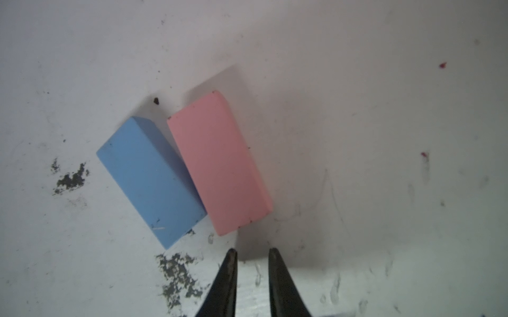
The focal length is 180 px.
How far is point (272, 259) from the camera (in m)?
0.087
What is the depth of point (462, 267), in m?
0.086
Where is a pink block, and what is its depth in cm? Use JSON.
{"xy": [203, 127], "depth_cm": 8.5}
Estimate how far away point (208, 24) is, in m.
0.097
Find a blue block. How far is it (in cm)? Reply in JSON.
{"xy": [147, 168], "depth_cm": 9.0}
